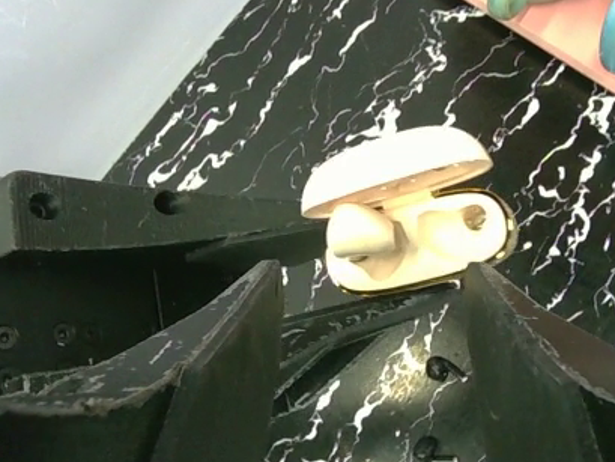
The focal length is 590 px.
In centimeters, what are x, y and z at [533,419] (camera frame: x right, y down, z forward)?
(3.1, 2.6, 8.0)

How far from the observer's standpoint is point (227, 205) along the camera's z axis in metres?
0.180

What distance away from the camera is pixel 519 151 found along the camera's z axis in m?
0.480

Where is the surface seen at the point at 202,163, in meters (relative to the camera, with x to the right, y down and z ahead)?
(-0.104, -0.069, 0.605)

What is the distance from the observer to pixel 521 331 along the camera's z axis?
0.307 ft

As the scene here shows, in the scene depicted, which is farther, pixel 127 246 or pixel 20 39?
pixel 20 39

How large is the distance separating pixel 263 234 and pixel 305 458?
1.112 ft

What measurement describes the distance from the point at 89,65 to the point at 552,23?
45.4 centimetres

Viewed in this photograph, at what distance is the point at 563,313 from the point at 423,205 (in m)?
0.318

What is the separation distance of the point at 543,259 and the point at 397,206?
32.5 cm

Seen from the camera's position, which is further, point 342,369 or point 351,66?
point 351,66

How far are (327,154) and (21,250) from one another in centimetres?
41.6

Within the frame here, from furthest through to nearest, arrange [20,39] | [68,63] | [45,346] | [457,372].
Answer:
[68,63] > [20,39] > [457,372] > [45,346]

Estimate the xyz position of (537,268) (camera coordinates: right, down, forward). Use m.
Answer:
(0.179, 0.030, 0.444)

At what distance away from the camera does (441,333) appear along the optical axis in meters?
0.458

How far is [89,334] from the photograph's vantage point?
171 mm

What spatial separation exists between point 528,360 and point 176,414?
4.9cm

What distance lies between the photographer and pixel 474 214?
6.17 inches

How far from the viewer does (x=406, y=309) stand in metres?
0.174

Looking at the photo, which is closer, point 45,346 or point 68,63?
point 45,346

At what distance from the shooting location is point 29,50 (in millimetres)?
570

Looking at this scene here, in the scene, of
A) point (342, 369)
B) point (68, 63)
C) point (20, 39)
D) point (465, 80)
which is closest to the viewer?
point (342, 369)

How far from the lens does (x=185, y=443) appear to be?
79 millimetres
